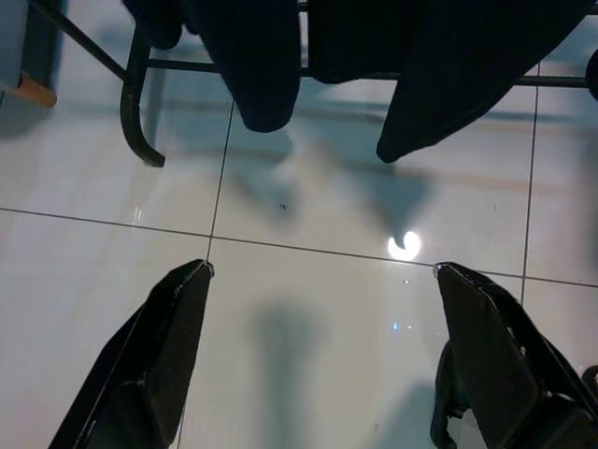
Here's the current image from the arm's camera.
1. From the camera, how far is the surface at 54,161 (cm)? Just the number.
82.5
2. How far from the camera would you say the surface at 465,299 is (cm)? Just the number.
9.8
3. How far does the camera sit from the surface at 336,416 (cm)? Just the number.
64.5
